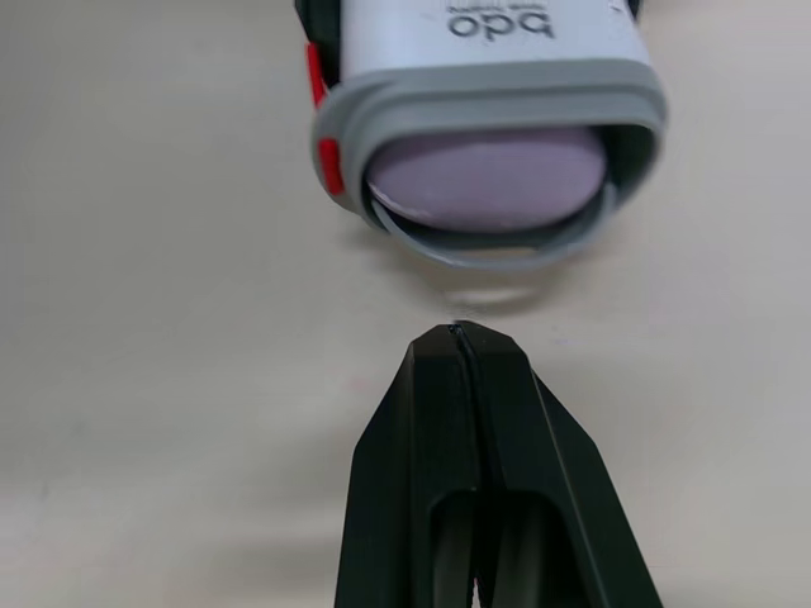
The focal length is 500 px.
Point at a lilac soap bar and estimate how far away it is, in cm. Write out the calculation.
Pixel: (487, 177)
Endpoints: (369, 186), (603, 177)
Span in the image = √((603 - 369)² + (186 - 177)²) = 234 px
Real span ≈ 4.8 cm
Depth = focal length · real span / span in the image = 500 · 4.8 / 234 = 10.3 cm
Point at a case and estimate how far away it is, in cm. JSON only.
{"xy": [487, 52], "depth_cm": 9.4}
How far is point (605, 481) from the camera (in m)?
0.062
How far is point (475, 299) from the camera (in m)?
0.127
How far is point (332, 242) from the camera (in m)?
0.133
